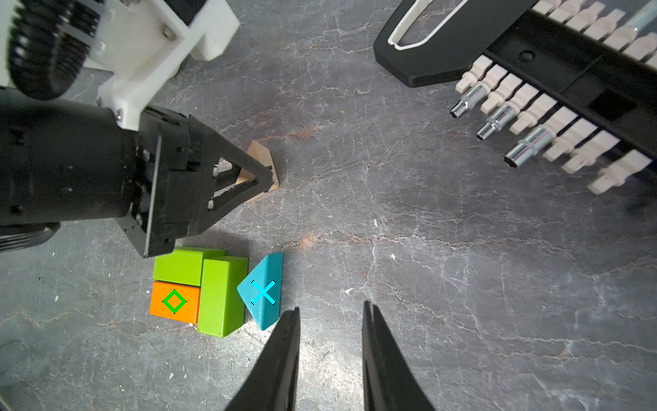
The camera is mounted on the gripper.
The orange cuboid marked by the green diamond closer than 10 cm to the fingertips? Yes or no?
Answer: no
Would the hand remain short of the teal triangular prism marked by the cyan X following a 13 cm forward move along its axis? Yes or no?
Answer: no
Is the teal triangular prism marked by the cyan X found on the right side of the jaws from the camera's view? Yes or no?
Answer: no
